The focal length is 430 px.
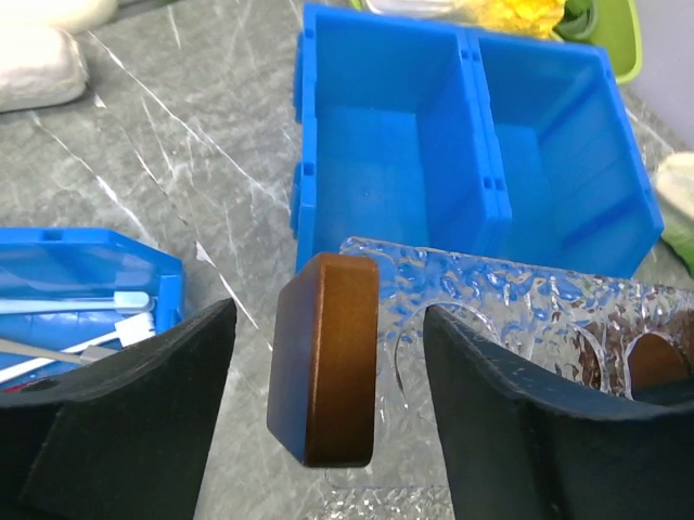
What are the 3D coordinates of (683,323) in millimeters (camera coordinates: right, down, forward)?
(147, 26, 182)

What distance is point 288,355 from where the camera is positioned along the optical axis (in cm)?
13.9

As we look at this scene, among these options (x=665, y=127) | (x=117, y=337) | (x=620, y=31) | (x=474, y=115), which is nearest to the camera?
(x=117, y=337)

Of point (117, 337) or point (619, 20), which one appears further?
point (619, 20)

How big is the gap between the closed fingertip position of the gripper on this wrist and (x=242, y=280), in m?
0.252

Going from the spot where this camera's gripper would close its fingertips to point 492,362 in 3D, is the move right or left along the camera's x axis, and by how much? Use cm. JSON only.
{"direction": "right", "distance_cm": 3.8}

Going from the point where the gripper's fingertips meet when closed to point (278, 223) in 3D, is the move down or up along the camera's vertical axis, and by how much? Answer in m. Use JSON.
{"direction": "up", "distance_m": 0.056}

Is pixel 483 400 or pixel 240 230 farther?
pixel 240 230

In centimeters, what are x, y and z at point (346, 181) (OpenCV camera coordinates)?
(0.1, -8.4, 43.9)

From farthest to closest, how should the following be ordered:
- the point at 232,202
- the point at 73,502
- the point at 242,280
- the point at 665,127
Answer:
1. the point at 665,127
2. the point at 232,202
3. the point at 242,280
4. the point at 73,502

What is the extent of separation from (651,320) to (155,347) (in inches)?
7.55

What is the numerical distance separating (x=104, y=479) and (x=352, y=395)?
6.1 cm

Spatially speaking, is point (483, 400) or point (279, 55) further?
point (279, 55)

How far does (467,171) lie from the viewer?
35.7cm

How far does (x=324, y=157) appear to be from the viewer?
44.4 centimetres

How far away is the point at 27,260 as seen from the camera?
27.8 cm

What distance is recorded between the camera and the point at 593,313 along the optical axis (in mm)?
172

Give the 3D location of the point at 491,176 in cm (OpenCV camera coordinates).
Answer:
(11.7, -6.9, 33.8)

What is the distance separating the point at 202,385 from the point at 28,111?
433 millimetres

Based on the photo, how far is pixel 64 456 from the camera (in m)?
0.060

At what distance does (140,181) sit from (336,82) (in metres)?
0.221

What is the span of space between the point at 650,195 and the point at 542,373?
36.5cm

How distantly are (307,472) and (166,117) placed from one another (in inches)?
14.31

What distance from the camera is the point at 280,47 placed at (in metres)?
0.492

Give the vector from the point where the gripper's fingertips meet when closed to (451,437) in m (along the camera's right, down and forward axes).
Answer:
(0.033, 0.027, -0.042)

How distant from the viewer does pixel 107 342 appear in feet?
1.093

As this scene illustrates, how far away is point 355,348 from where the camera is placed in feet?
0.384
